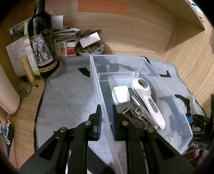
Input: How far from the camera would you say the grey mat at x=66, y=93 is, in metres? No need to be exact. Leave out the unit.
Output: 0.19
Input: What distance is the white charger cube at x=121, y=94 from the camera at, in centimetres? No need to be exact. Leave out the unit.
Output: 17
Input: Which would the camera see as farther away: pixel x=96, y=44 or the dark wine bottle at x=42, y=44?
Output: pixel x=96, y=44
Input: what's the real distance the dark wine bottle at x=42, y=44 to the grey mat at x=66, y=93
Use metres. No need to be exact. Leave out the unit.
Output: 0.14
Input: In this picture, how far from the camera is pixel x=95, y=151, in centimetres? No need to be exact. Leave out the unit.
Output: 12
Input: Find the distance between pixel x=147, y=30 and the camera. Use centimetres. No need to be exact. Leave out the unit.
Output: 30
